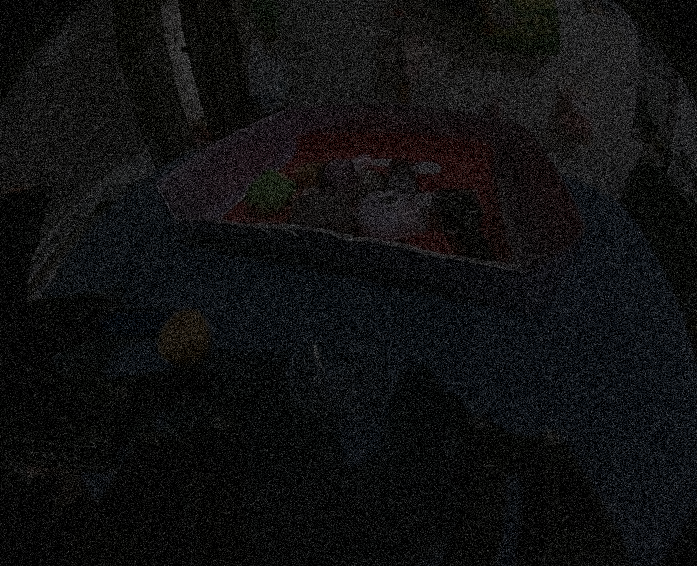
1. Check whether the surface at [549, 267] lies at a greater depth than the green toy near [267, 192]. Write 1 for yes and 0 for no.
0
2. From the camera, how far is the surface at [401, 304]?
154 millimetres
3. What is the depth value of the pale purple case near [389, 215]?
171 millimetres
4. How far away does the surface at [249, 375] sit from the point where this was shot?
134 millimetres
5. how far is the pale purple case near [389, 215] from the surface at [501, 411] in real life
137 millimetres
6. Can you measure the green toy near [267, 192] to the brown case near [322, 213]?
60 millimetres
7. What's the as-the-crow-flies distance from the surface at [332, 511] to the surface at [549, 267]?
152 millimetres
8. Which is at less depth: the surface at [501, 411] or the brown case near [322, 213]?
the surface at [501, 411]
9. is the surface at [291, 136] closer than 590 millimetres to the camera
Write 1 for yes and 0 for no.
1
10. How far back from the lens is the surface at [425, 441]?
105 millimetres
